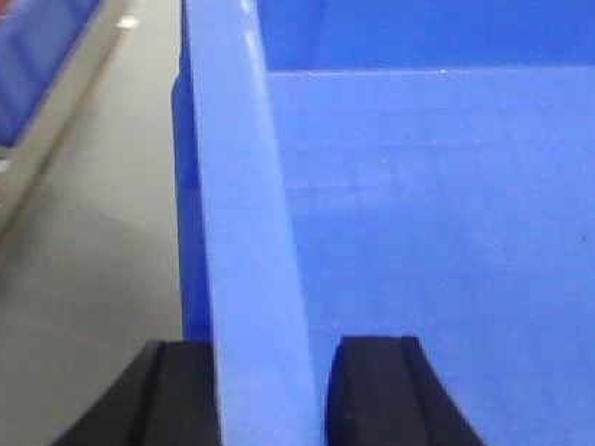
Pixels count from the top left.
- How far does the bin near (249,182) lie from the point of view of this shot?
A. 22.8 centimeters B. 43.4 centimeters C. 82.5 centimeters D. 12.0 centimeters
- D
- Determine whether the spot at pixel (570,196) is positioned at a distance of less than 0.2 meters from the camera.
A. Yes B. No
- B
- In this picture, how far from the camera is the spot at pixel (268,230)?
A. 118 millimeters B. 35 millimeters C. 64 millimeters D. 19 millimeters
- A
